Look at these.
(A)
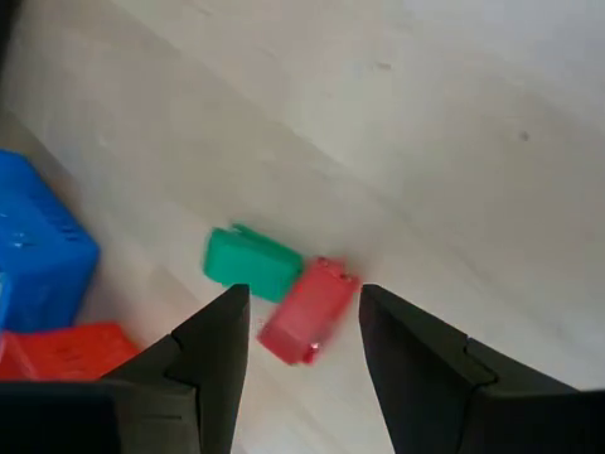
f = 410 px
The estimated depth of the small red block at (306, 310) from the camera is 136 mm.
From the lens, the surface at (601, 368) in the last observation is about 123 mm away.
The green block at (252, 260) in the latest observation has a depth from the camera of 151 mm.
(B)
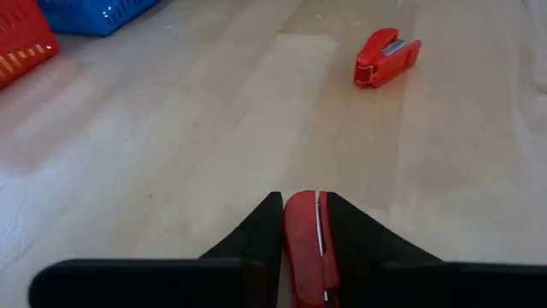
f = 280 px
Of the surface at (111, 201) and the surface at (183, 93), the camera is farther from the surface at (183, 93).
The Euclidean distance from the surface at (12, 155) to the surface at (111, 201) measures 81 mm.
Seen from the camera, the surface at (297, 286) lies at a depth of 76 mm.
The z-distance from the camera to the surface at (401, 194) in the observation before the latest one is 140 mm.
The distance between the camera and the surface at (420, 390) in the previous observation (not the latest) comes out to 74 mm.
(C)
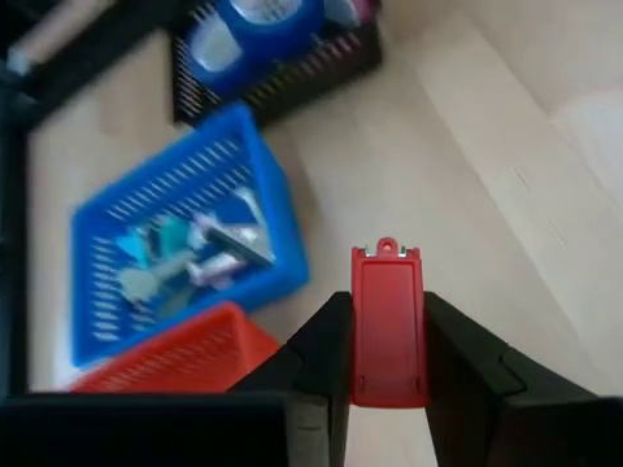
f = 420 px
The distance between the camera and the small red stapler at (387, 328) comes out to 91 mm.
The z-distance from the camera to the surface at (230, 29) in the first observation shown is 159 mm.
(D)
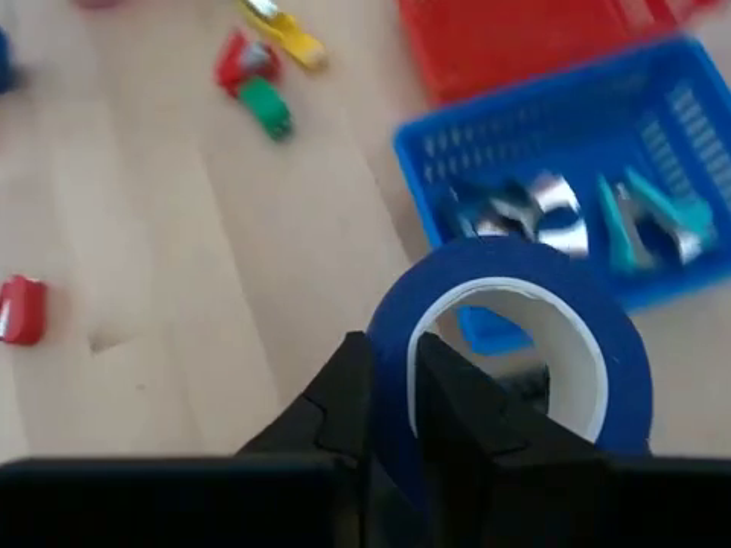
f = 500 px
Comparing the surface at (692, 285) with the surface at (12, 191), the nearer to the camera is the surface at (692, 285).
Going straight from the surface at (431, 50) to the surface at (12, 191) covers 279 mm.
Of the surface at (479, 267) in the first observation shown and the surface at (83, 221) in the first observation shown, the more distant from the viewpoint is the surface at (83, 221) in the first observation shown.
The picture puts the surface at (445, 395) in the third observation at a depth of 75 mm.
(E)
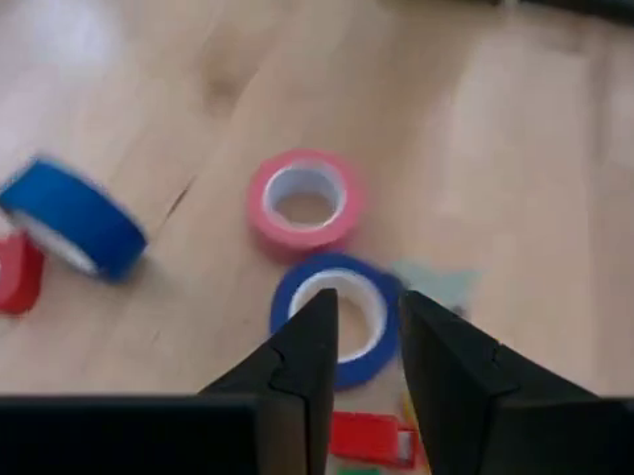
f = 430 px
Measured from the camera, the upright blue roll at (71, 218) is 173 mm away.
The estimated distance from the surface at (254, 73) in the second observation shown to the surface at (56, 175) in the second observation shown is 113 mm.
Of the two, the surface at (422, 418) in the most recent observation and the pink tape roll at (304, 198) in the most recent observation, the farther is the pink tape roll at (304, 198) in the most recent observation.
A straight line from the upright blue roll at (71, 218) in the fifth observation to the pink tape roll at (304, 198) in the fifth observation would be 117 mm long.
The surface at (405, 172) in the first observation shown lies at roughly 138 mm from the camera.
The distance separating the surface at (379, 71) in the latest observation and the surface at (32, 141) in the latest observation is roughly 230 mm.
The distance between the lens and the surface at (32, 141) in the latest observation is 259 mm.
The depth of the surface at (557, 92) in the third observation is 221 mm.
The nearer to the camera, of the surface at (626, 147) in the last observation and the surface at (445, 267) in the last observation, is the surface at (445, 267) in the last observation.
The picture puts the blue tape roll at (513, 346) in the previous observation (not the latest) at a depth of 209 mm.
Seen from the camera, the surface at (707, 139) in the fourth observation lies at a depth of 242 mm.
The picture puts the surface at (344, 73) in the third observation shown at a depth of 280 mm.
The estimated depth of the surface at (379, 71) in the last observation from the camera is 309 mm.
